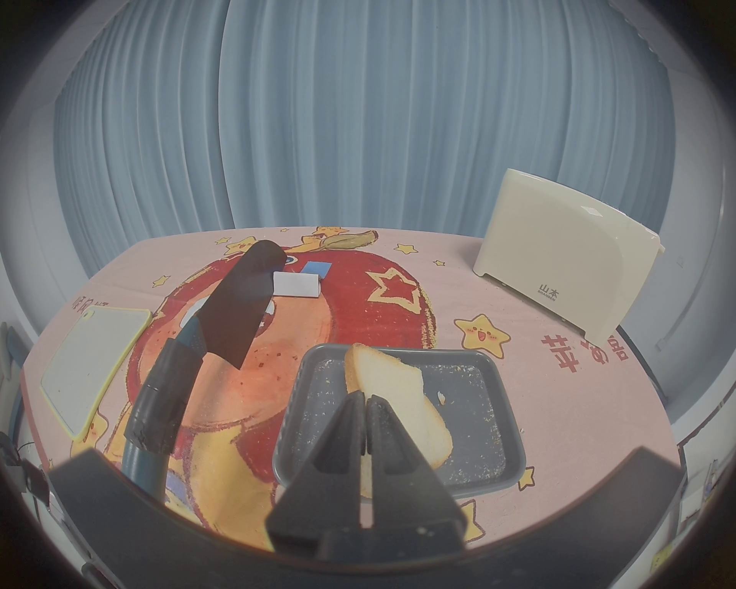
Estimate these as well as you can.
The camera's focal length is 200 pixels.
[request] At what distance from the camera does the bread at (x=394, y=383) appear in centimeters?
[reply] 10.8
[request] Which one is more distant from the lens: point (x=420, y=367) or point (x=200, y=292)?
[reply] point (x=200, y=292)
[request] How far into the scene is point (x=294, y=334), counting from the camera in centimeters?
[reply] 18.1
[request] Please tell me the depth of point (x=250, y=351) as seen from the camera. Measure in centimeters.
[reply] 16.2
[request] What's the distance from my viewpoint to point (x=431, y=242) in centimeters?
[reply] 36.8
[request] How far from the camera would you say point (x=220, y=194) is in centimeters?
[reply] 77.9
